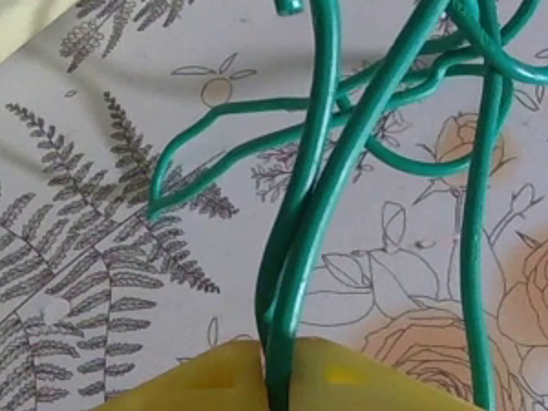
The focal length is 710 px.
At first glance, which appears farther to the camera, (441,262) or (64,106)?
(64,106)

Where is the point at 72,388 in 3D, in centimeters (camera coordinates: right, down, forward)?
(-4.8, 4.3, 17.6)

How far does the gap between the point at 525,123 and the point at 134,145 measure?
0.10 meters

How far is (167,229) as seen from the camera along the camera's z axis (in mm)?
180

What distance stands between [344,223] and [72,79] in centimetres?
8.4

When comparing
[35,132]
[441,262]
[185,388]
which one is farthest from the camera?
[35,132]

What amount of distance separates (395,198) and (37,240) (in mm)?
91

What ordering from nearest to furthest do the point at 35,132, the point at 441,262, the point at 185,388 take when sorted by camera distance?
the point at 185,388 → the point at 441,262 → the point at 35,132

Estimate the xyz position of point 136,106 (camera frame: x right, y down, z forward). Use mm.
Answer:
(-37, -26, 187)

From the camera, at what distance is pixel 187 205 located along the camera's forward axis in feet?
0.59

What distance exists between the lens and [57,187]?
0.19 meters

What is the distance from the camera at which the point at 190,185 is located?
180mm

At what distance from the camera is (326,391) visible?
3.13 inches

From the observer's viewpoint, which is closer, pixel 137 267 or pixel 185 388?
pixel 185 388

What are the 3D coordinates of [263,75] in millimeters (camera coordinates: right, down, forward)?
(-3, -34, 183)

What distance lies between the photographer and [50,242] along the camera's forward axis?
18.4cm

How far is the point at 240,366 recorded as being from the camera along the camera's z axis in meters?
0.09

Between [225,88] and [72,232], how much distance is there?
54mm

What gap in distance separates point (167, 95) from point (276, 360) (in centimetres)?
11.6

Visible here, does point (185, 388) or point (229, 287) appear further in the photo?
point (229, 287)

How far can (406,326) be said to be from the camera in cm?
16.6

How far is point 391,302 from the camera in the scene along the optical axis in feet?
0.55

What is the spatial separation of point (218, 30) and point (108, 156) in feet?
0.15
